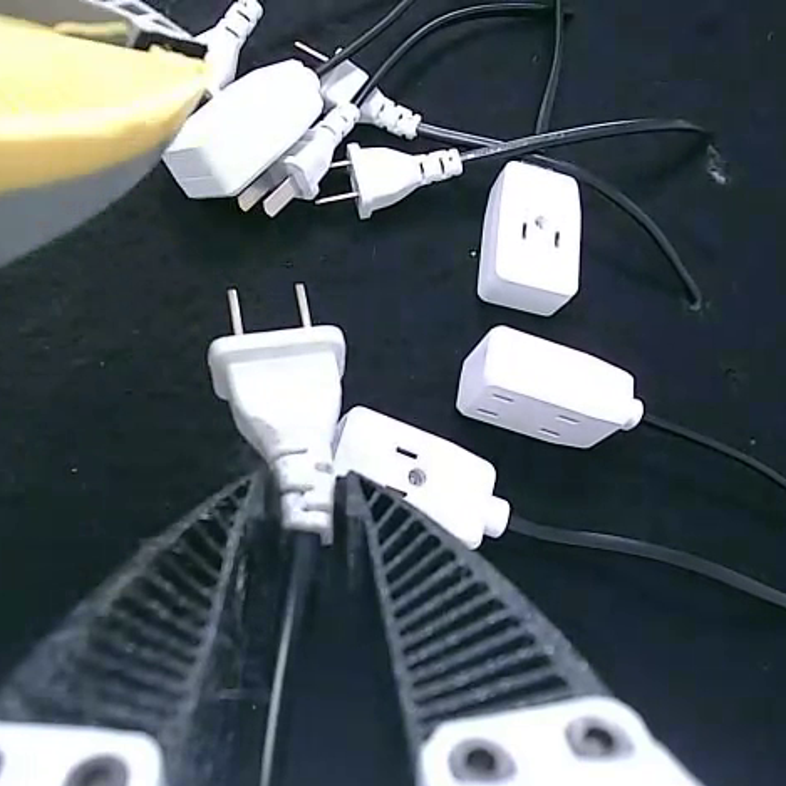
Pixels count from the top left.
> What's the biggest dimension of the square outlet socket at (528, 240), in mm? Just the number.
51
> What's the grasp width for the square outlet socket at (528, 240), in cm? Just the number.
3.2
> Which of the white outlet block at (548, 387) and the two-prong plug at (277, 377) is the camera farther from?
white outlet block
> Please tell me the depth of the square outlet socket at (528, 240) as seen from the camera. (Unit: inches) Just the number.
9.9
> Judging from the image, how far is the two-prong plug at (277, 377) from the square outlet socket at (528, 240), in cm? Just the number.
14.7
